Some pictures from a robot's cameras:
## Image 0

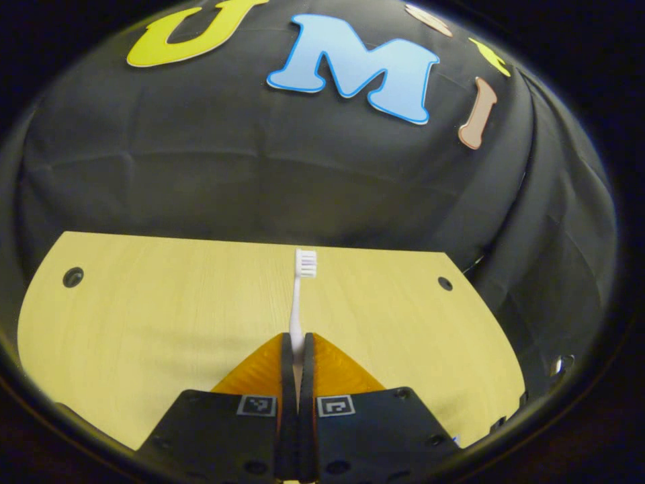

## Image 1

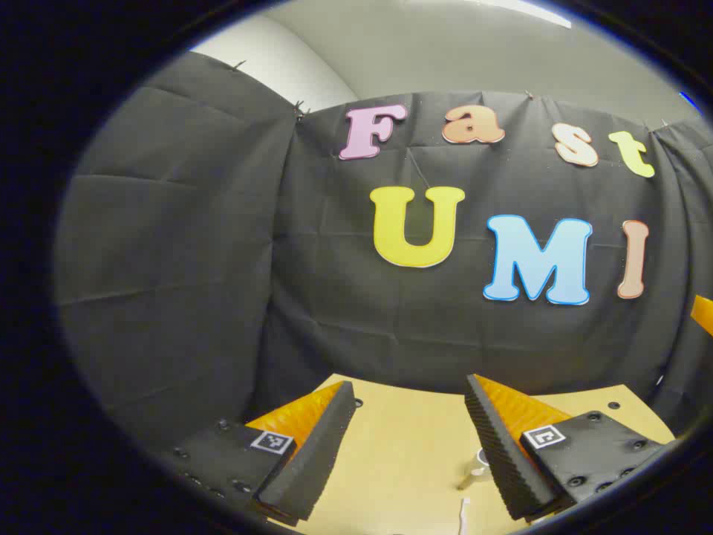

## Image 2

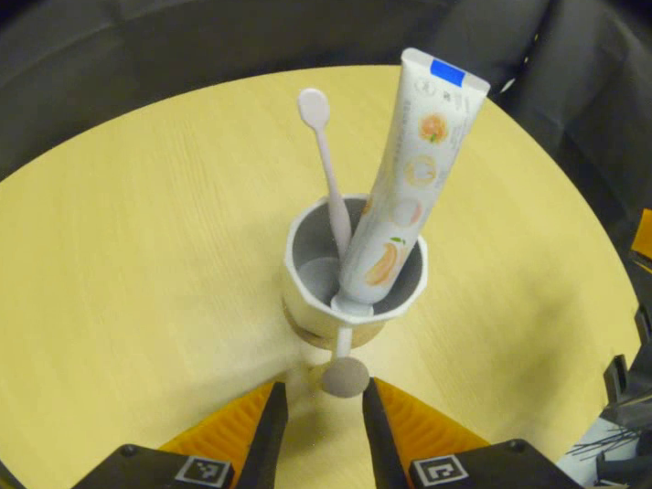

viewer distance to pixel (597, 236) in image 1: 0.55 meters.
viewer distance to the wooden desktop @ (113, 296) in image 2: 0.24 meters.
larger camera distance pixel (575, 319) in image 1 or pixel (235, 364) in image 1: Pixel (235, 364) in image 1.
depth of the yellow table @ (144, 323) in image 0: 0.23 meters.
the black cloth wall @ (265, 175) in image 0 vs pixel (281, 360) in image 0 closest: Pixel (281, 360) in image 0.
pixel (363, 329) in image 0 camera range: 0.37 meters.
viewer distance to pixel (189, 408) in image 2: 0.20 meters.
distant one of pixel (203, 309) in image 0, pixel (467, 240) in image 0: Pixel (467, 240) in image 0.
